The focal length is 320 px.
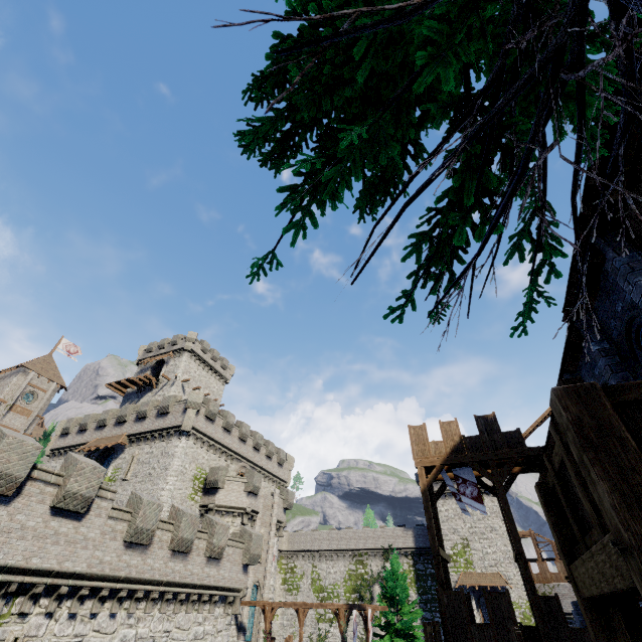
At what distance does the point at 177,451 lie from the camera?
29.7 metres

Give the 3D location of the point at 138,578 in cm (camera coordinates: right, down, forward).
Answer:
(-883, 1241, 1557)

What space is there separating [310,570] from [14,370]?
54.2m

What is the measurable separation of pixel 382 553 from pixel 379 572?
2.21m

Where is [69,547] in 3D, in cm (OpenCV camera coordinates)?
(-1043, 942, 1339)

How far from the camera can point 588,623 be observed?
12.9ft

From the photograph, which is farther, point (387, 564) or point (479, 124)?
point (387, 564)

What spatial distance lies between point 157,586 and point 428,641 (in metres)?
13.5

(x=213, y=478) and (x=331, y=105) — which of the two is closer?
(x=331, y=105)

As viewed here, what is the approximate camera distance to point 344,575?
48.1 m

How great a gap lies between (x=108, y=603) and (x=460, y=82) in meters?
22.3

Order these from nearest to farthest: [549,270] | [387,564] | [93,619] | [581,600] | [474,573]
[549,270] → [581,600] → [93,619] → [474,573] → [387,564]

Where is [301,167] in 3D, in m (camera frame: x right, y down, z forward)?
(-0.13, -1.03, 2.16)

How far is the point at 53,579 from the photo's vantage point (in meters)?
12.8

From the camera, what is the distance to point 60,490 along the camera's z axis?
1340cm

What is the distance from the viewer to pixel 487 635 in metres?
13.6

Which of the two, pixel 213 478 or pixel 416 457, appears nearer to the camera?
pixel 416 457

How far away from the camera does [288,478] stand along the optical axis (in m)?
44.6

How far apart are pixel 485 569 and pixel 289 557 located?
96.9 ft

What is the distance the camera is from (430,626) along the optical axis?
465 inches

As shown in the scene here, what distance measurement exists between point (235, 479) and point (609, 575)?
33185 millimetres

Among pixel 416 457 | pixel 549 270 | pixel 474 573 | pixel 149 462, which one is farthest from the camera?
pixel 474 573

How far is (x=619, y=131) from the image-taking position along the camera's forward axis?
1.64 metres
